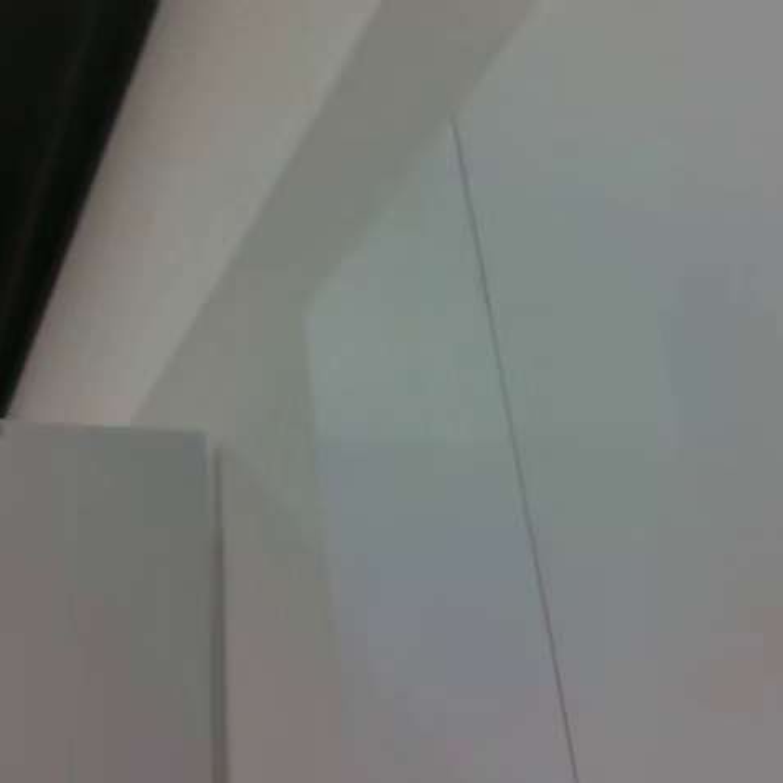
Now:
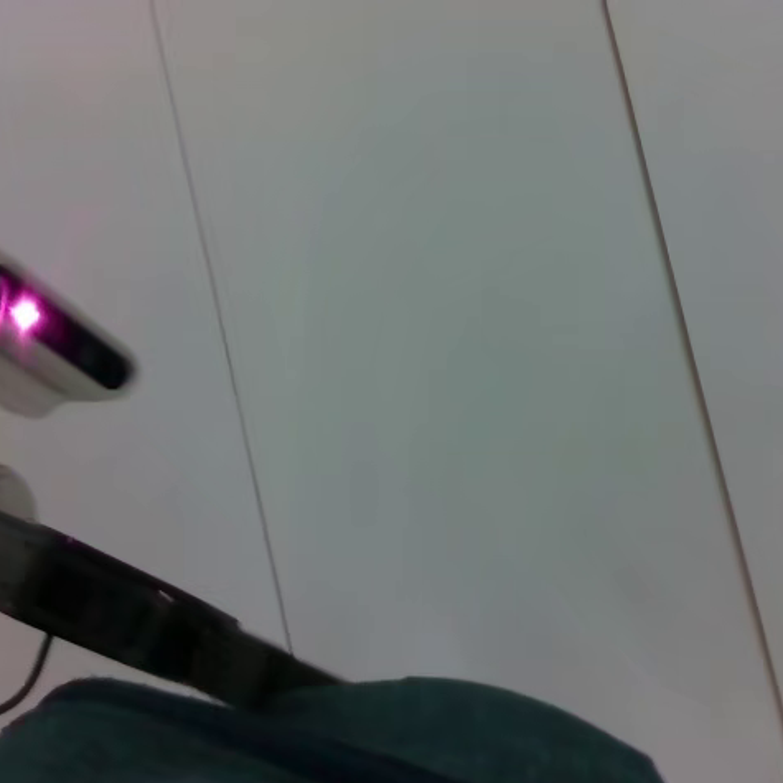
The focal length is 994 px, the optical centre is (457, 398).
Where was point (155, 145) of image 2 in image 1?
[513, 507]
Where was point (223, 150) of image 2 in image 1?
[578, 516]
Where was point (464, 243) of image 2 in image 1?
out of view
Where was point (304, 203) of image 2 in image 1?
[658, 573]
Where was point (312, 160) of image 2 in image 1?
[667, 533]
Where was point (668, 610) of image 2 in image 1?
out of view
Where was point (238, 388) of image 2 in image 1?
[585, 753]
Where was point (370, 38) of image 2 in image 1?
[728, 426]
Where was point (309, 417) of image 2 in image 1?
out of view
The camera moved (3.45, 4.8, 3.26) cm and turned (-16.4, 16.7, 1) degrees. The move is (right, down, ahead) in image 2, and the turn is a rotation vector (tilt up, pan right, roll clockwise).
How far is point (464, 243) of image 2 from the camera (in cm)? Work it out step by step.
Same point in image 1: out of view, so can't triangulate
Depth by eye ≈ 56.6 cm
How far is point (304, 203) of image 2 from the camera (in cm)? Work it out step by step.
Same point in image 1: (658, 573)
Lens distortion: small
With the camera's turn undone = (658, 573) rotated by (16.4, -16.7, -1) degrees = (363, 283)
Parallax in y = 283 − 203 = 80 px
Pixels from centre = 283 − 398 = -115 px
Depth = (focal length × move down − pixels from centre × move ahead) / parallax = (994 × 4.8 − (-115) × 3.26) / 80 = (4771.2 − (-374.9)) / 80 = 5146.1 / 80 = 64.3 cm
